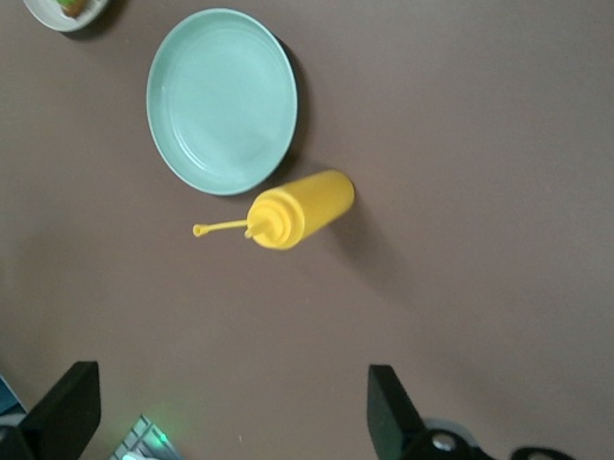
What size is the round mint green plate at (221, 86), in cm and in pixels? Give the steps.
Real size ≈ 19.8 cm
Opposite edges: (221, 8), (221, 194)
Size in the image = 194 - 8 = 186 px
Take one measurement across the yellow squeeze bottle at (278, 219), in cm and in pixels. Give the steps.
Real size ≈ 4.8 cm
Opposite edges: (264, 191), (291, 246)
Size in the image = √((291 - 264)² + (246 - 191)²) = 61 px
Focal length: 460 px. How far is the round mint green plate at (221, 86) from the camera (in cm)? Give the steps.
Distance from the camera = focal length · real size / size in the image = 460 · 19.8 / 186 = 49.0 cm
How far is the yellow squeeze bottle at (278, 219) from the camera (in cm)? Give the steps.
Distance from the camera = focal length · real size / size in the image = 460 · 4.8 / 61 = 36.2 cm
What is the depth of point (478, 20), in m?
0.38
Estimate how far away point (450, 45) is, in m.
0.40
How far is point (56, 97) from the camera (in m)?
0.67
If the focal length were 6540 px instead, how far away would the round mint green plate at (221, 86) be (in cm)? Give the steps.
Distance from the camera = focal length · real size / size in the image = 6540 · 19.8 / 186 = 696.2 cm
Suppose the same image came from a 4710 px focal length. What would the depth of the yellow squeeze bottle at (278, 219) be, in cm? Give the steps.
Distance from the camera = focal length · real size / size in the image = 4710 · 4.8 / 61 = 370.6 cm
